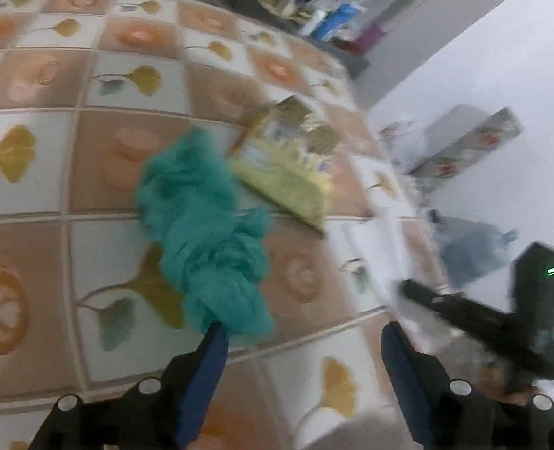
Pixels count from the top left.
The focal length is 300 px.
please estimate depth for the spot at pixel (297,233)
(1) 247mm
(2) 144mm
1
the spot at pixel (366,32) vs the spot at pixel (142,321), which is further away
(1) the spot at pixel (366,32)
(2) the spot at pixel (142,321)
1
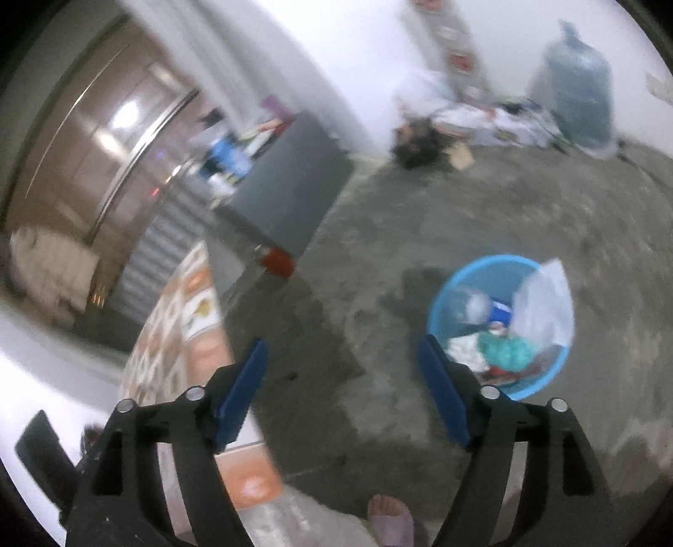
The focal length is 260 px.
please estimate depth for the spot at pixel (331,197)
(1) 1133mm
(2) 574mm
1
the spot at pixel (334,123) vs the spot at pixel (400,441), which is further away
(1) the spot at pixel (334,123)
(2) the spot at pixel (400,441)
1
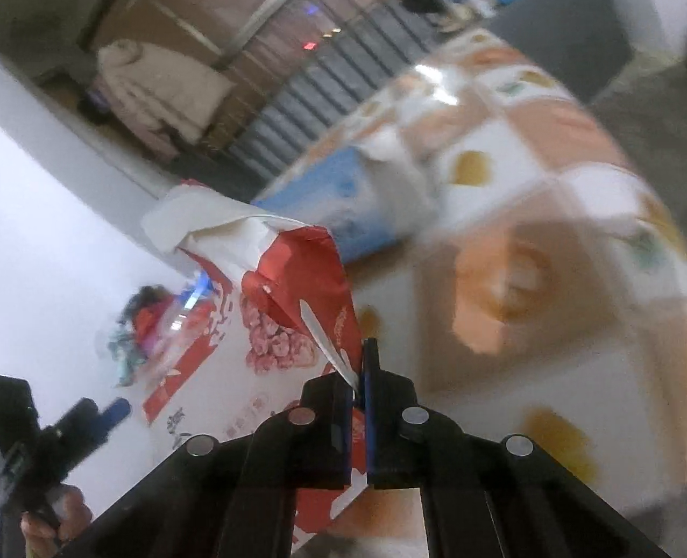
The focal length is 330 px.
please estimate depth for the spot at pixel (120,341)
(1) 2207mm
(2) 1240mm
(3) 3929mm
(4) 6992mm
2
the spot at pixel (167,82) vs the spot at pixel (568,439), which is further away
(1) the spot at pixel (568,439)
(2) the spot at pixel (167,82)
2
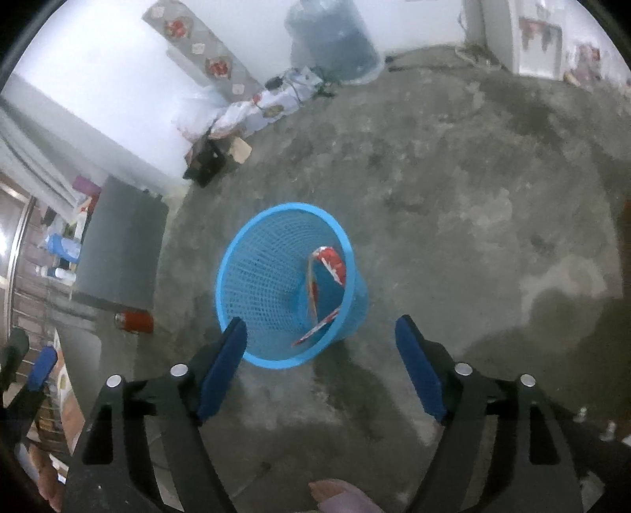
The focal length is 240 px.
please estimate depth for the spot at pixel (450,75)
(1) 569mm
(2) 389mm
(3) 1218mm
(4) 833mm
1
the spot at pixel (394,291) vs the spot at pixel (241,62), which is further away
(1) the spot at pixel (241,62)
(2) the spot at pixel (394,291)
1
